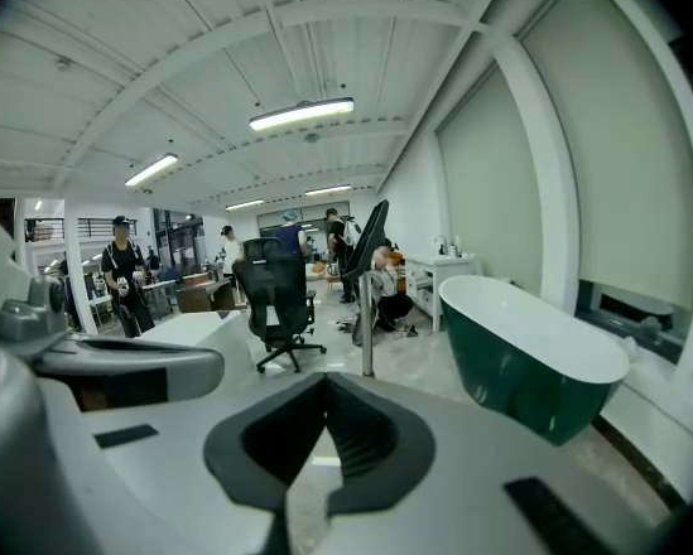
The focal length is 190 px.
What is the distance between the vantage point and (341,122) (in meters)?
2.438

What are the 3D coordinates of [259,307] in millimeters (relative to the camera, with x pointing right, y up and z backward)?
(-668, -232, -1367)

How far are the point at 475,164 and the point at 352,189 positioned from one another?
10.296 feet

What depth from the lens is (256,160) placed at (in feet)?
10.021

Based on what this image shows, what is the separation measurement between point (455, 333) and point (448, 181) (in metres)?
2.203

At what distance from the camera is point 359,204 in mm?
4527

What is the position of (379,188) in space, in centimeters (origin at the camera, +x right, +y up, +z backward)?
(85.2, 223.9, -454.2)

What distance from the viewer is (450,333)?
120.5 cm

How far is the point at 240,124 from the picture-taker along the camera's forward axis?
193.1 cm

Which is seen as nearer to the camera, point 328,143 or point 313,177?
point 328,143

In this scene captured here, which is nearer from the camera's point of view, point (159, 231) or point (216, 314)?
point (216, 314)

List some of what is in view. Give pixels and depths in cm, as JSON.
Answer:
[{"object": "wand", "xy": [367, 323], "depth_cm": 52.7}]

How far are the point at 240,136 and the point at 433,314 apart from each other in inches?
140.94

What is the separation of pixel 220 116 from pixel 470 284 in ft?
10.888

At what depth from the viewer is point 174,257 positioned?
12.480ft

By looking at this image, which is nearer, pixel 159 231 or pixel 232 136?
pixel 232 136

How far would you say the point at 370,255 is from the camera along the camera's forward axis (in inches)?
15.10

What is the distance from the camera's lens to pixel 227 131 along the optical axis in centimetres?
200.4
